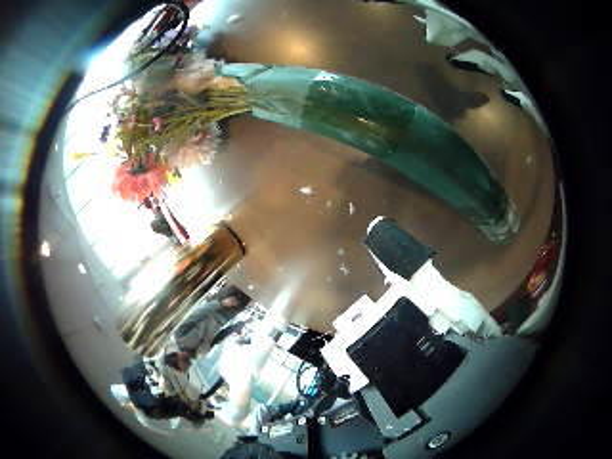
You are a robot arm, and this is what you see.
Quick check: how far is the spot at (259, 349) from the spot at (305, 176)? (in centimeters) Roughly is fine. Write numbers in words.

Fifty-five centimetres.

For the spot at (259, 349) and the spot at (297, 276), whose distance to the camera is larger?

The spot at (259, 349).

I'd like the distance from the camera to the spot at (305, 176). (in centimeters) Roughly is fine. Write numbers in words.

Thirteen centimetres.

Please tell me the depth of the spot at (341, 272) as seen from the camera. (in centimeters) Roughly is fine. Write numbers in words.

Eighteen centimetres.

The spot at (314, 180) and the spot at (196, 238): distance? (in centimeters) Roughly is fine. Write numbers in words.

Twenty-three centimetres.

Which object lies further away from the lens, the spot at (196, 238) or the spot at (314, 180)?

The spot at (196, 238).

distance from camera to the spot at (196, 121)? (in centimeters) Roughly is fine. Write numbers in words.

Eight centimetres.

